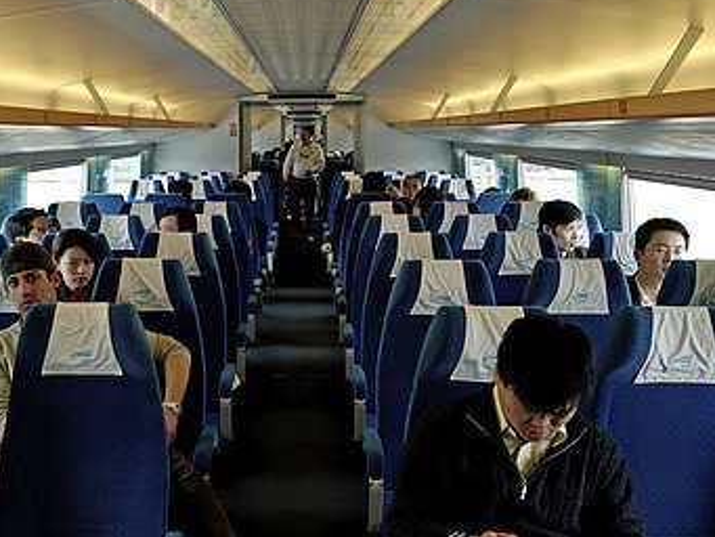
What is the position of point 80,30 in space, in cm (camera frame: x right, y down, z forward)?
(-194, -168, 613)

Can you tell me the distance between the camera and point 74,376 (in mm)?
2913

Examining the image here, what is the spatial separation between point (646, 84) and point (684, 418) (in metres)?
4.59

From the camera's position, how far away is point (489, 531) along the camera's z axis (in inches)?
97.3

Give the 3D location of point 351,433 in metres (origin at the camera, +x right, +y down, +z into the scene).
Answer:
(-0.05, 1.18, 6.40)

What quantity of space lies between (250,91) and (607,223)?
508 inches

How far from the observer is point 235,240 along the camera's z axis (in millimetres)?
8375

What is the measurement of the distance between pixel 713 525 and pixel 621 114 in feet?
9.67

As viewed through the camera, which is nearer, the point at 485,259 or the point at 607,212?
the point at 485,259

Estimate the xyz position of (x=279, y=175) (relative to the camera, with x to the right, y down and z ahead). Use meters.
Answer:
(-2.11, -2.52, 24.08)

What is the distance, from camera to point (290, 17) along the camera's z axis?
889 centimetres

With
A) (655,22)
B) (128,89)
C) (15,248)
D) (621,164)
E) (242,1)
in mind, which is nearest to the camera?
(15,248)

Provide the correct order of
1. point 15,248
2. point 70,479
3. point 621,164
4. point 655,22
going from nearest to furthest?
1. point 70,479
2. point 15,248
3. point 655,22
4. point 621,164

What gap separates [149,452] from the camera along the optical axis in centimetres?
290

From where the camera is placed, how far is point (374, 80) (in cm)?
1665

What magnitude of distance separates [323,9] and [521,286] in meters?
3.58

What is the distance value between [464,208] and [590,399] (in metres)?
6.42

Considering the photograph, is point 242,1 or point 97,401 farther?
point 242,1

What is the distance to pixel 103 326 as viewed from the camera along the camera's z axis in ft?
9.65

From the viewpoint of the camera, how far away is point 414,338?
4447mm

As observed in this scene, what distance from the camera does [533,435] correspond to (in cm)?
257

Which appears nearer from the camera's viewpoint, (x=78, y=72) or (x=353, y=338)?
(x=353, y=338)

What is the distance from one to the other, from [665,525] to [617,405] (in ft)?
1.34
